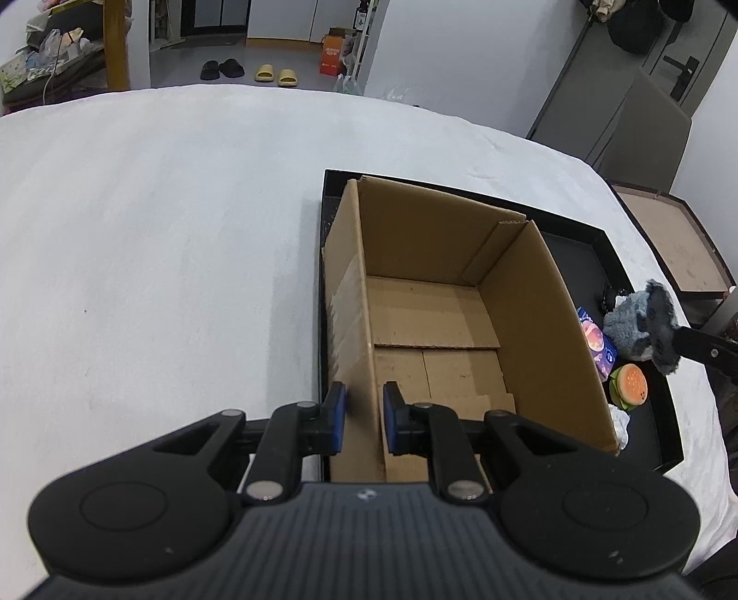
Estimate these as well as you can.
Say the depth of the spot at pixel (460, 107). Answer: 1451 mm
Need depth of the black tray at (577, 245) from the camera. Answer: 429 mm
how far away is the spot at pixel (477, 183) from the camera in this shot Answer: 471 mm
Depth-wise, which is further back, the open cardboard box at (438, 314) or the spot at pixel (537, 403)? Answer: The open cardboard box at (438, 314)
Camera-to-burger toy at (630, 393) range? Answer: 276 mm
distance from camera to the spot at pixel (306, 249)? Answer: 318 mm
